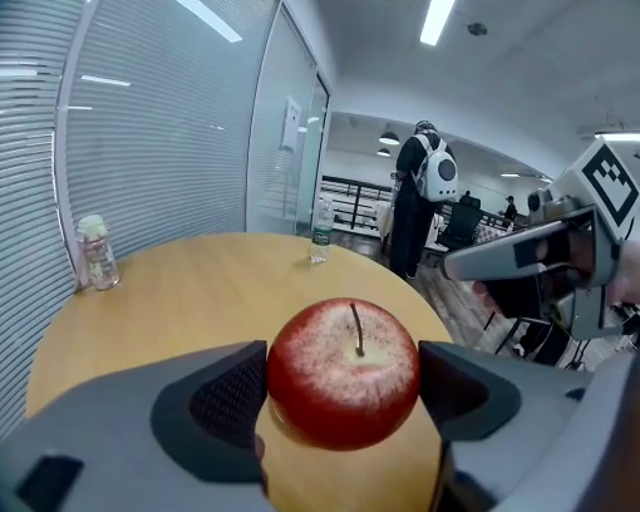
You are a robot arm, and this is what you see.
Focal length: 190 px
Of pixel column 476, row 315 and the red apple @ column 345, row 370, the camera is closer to the red apple @ column 345, row 370.
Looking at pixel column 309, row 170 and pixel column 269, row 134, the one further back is pixel column 309, row 170.
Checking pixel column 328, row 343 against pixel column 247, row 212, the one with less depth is pixel column 328, row 343.
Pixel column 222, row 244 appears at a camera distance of 70.0 centimeters.
